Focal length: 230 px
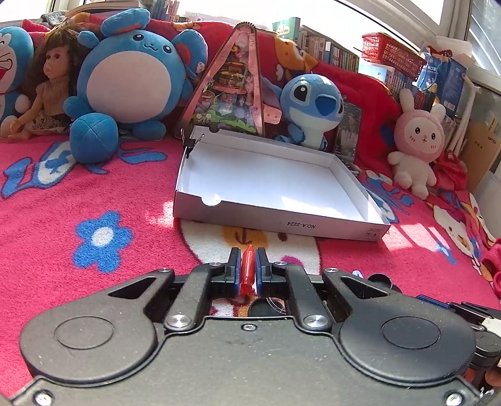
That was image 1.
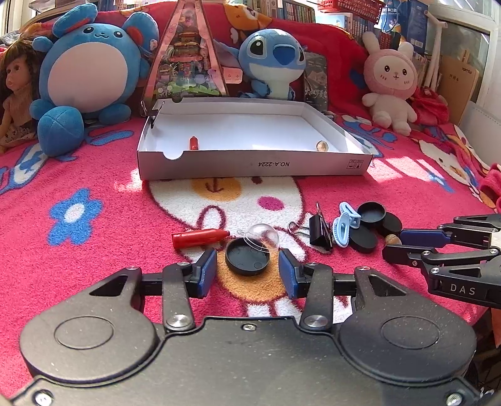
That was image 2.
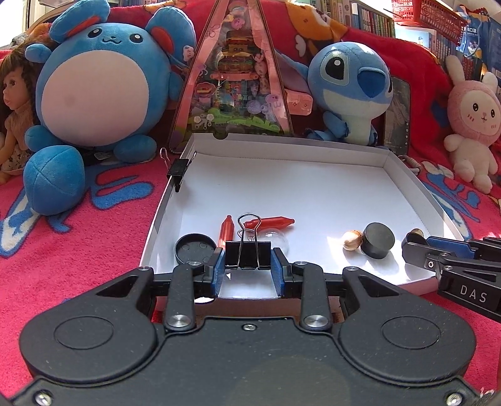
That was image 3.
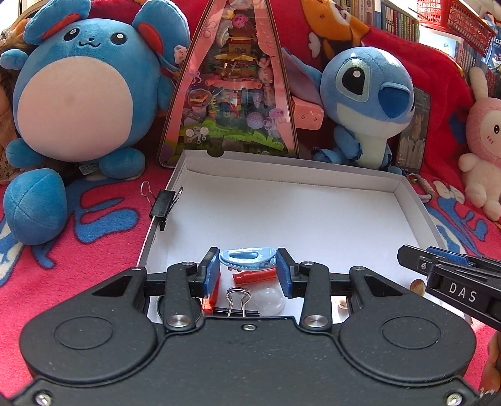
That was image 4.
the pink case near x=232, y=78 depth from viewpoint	23.7 cm
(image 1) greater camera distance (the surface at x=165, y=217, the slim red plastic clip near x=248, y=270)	The surface at x=165, y=217
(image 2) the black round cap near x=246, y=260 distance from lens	17.3 cm
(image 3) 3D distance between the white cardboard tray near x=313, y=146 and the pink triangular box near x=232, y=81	14.4 cm
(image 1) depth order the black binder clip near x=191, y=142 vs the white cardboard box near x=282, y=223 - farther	The black binder clip
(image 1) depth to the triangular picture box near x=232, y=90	41.2 cm
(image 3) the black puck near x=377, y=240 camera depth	18.9 cm
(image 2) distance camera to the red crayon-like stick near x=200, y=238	17.9 cm
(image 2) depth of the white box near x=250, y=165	25.6 cm
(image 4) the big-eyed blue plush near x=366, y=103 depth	23.1 cm
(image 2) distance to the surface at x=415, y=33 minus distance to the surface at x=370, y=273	41.2 cm
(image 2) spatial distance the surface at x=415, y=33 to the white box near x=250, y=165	83.5 cm
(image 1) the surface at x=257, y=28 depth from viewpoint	45.1 cm
